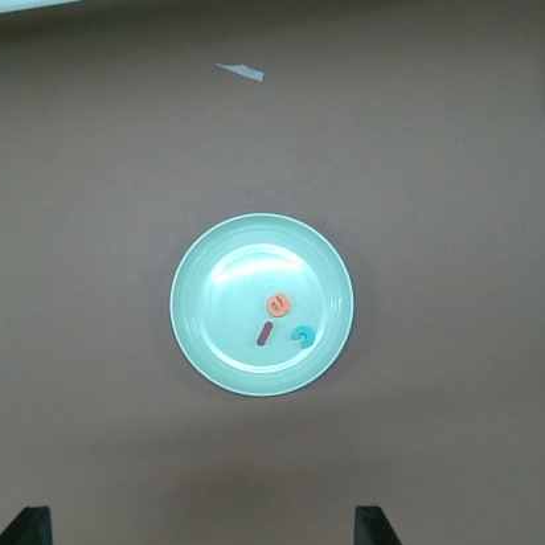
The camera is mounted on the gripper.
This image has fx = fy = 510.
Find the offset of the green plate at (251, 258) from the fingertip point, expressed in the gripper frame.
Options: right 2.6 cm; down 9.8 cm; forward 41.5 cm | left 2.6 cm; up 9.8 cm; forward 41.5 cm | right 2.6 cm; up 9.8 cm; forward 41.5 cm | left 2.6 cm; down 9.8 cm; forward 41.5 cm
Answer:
right 2.6 cm; up 9.8 cm; forward 41.5 cm
